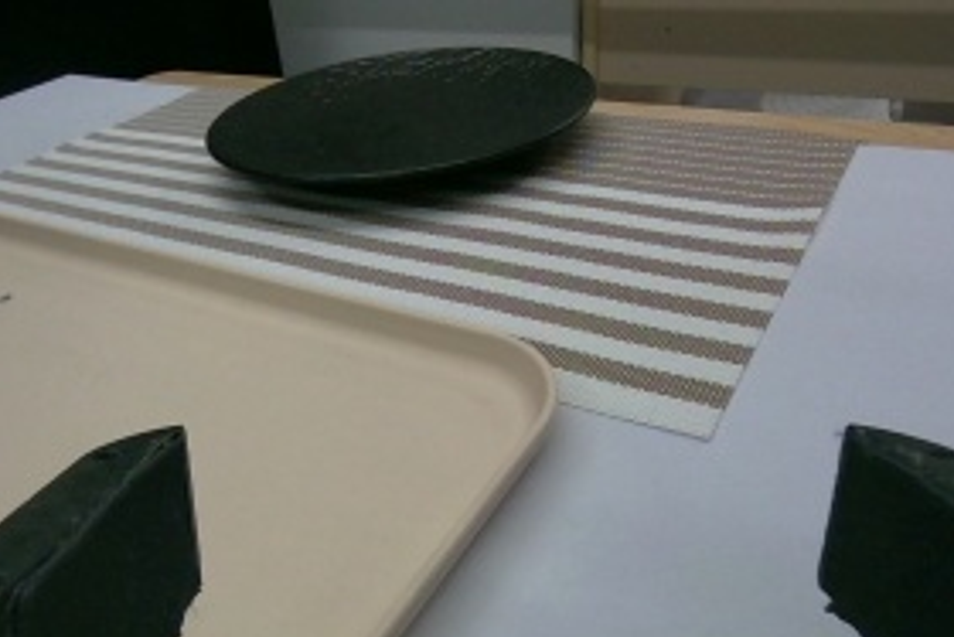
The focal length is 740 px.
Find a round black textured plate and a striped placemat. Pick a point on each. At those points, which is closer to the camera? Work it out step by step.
Round black textured plate: at (407, 114), depth ≈ 42.1 cm
Striped placemat: at (614, 246), depth ≈ 29.5 cm
Comparison: 29.5 < 42.1
Answer: striped placemat
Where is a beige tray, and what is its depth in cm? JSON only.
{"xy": [362, 413], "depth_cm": 22.5}
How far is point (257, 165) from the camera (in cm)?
36.1
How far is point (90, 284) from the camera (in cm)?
31.4
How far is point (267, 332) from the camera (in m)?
0.269
